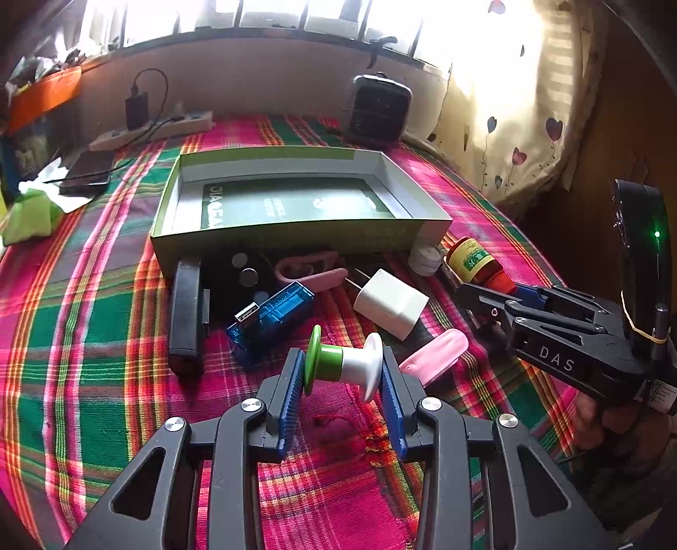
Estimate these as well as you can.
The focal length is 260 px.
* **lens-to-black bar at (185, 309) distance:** 11.8 centimeters
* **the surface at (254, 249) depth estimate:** 15.7 centimeters
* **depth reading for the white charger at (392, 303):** 15.8 centimeters
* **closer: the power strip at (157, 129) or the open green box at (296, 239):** The open green box
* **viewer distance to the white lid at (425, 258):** 20.2 centimeters
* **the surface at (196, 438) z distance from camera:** 6.3 centimeters
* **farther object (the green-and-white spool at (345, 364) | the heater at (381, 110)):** The heater
